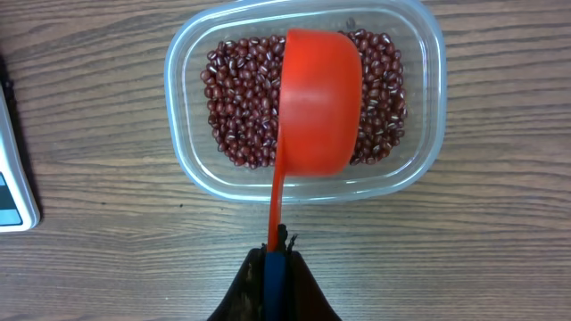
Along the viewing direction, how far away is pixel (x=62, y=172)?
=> 10.6 in
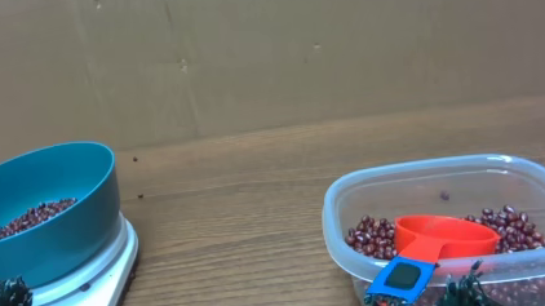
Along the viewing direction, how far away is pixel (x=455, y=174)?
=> 13.3 in
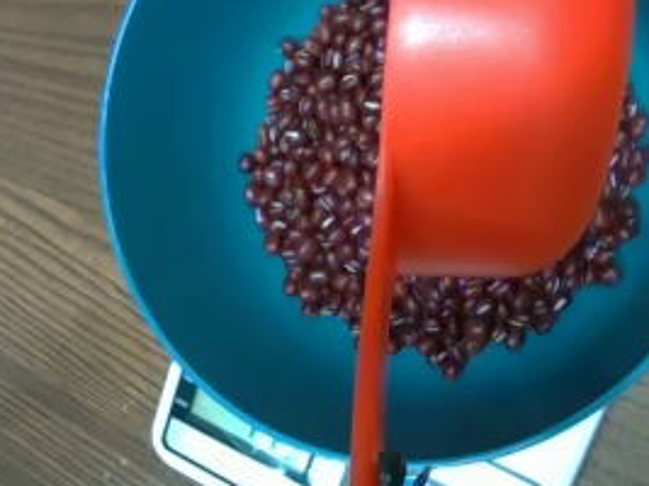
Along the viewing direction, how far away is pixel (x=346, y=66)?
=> 9.9 in
